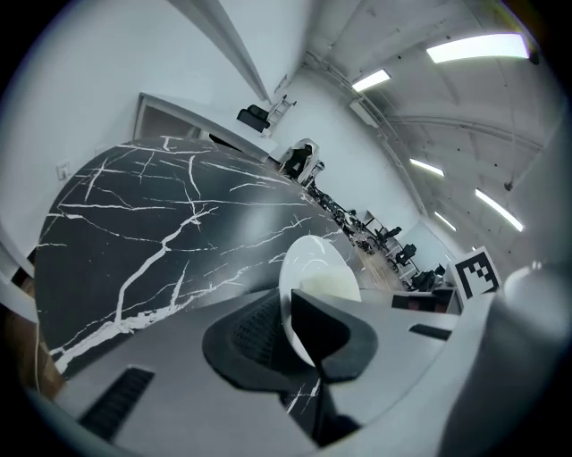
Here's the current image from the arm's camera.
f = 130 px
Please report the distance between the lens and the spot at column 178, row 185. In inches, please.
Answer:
About 7.9 in
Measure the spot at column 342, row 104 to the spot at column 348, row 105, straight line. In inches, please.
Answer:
About 6.9 in
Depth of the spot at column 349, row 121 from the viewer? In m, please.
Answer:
About 3.344 m
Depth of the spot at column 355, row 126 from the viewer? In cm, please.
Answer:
About 339.8 cm
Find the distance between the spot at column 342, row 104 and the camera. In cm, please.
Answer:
About 308.7 cm
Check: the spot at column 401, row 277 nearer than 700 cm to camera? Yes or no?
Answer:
Yes
